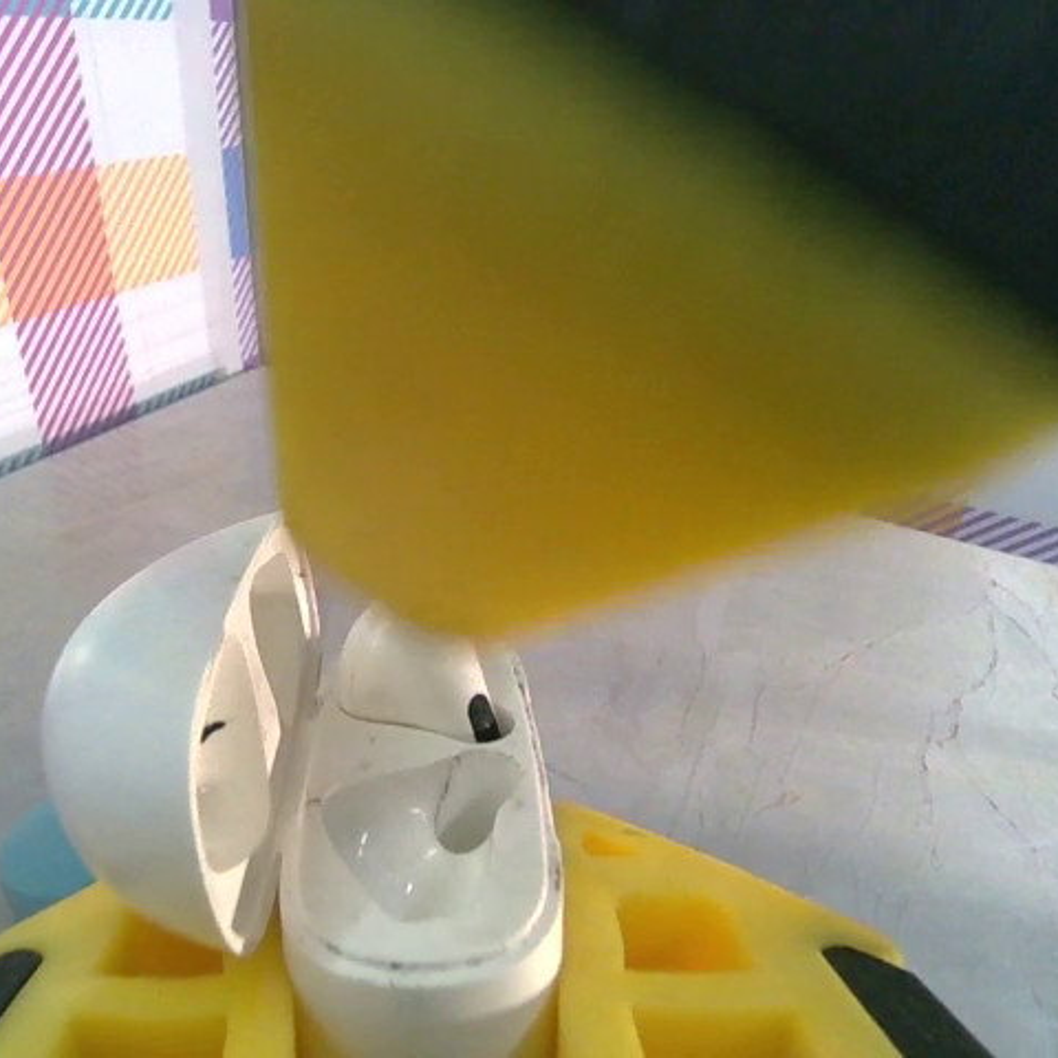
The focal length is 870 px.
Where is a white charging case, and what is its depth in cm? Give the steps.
Pixel: (217, 783)
Edge pixels: (95, 608), (558, 961)
Size in pixels = √((558 - 95)² + (961 - 608)²) = 582 px
Physical size ≈ 4.2 cm
Distance from the camera = focal length · physical size / size in pixels = 870 · 4.2 / 582 = 6.3 cm
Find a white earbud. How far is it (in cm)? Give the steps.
Pixel: (406, 677)
Edge pixels: (343, 657), (487, 688)
Size in pixels = √((487 - 343)² + (688 - 657)²) = 147 px
Physical size ≈ 1.4 cm
Distance from the camera = focal length · physical size / size in pixels = 870 · 1.4 / 147 = 8.3 cm
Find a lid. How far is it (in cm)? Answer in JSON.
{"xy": [181, 682], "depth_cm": 5.8}
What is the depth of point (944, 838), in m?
0.31
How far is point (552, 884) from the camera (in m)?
0.06
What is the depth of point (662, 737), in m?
0.35
